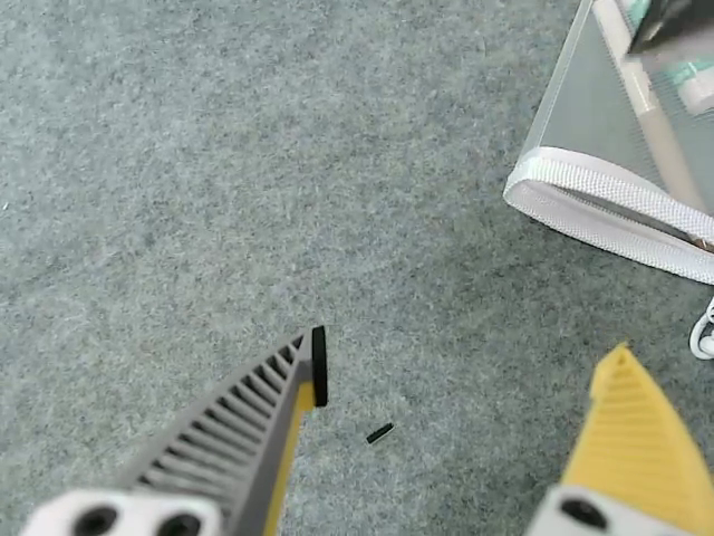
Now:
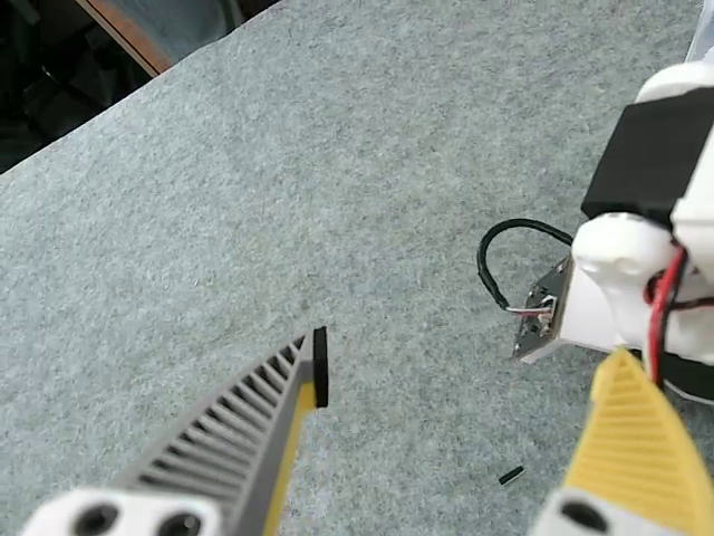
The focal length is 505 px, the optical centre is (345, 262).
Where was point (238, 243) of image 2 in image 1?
[61, 157]
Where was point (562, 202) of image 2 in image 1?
[451, 132]
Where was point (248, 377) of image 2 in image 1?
on the gripper
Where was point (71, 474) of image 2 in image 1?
out of view
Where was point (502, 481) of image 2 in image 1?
[371, 441]
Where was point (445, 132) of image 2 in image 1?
[326, 35]
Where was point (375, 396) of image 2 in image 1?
[233, 349]
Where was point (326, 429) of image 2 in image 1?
[173, 387]
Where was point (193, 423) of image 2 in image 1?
on the gripper
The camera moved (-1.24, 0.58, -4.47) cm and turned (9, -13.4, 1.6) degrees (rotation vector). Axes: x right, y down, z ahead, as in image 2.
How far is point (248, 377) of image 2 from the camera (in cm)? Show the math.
Same point in image 1: it moves with the camera, so can't triangulate
Depth ≈ 10.6 cm
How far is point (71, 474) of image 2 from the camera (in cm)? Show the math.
Same point in image 1: out of view, so can't triangulate
Depth ≈ 34.9 cm
